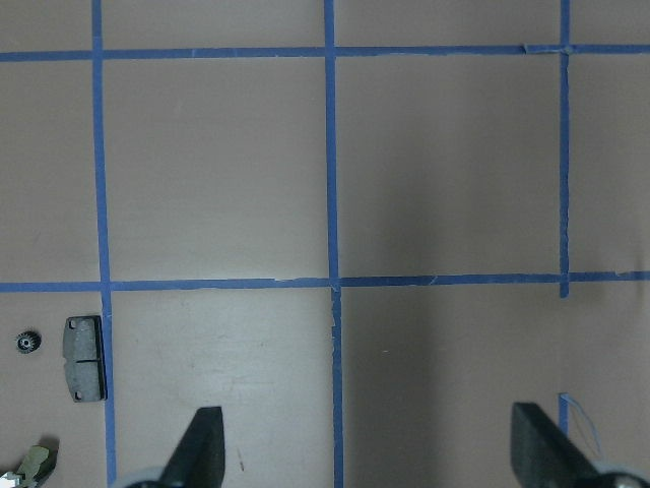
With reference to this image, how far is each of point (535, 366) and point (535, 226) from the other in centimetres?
14.9

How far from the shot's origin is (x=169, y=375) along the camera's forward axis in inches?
19.50

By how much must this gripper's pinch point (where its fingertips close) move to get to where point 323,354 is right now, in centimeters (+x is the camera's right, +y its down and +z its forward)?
(-1.7, 5.7, 33.6)

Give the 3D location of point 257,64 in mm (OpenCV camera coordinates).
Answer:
(-72, -187, 485)

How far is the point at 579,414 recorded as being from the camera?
0.502 m

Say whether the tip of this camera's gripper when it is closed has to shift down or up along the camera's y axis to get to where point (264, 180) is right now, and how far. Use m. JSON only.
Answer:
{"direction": "up", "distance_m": 0.125}

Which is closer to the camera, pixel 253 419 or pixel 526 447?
pixel 526 447

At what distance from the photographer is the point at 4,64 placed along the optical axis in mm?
482

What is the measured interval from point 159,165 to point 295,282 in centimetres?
18.5

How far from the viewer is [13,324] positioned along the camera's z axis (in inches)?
19.33

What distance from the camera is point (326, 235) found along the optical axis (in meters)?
0.492

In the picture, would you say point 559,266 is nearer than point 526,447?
No

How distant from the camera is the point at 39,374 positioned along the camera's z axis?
0.493m

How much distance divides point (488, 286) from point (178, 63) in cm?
39.6

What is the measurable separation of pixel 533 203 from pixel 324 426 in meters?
0.322

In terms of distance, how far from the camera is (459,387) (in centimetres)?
50.0

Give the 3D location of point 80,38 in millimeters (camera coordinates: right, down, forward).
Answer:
(-253, -213, 482)

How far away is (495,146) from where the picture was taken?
1.613 feet

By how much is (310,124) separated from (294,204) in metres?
0.085

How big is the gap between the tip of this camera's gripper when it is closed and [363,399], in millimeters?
355

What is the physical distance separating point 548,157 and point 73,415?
56.8 centimetres

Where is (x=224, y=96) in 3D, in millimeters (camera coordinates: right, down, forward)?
(-106, -154, 486)

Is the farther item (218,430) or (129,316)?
(129,316)

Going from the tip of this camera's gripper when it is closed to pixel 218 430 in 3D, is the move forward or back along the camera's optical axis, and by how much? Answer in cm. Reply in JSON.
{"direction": "back", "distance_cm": 2.1}

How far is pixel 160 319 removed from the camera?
493 mm
